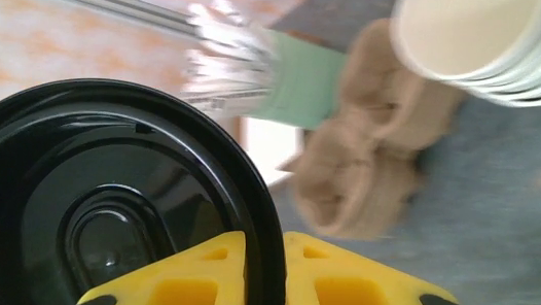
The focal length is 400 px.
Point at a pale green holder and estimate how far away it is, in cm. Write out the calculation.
Position in the image: (301, 99)
Endpoints: (288, 124), (310, 43)
Size in pixels = √((310 - 288)² + (124 - 43)²) = 84 px
True size ≈ 9.5 cm
Distance = focal length × true size / size in pixels = 400 × 9.5 / 84 = 45.2 cm
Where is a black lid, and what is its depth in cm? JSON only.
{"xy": [80, 181], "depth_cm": 10.6}
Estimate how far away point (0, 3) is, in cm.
70.9
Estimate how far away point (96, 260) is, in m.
0.105
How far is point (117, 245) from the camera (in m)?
0.105
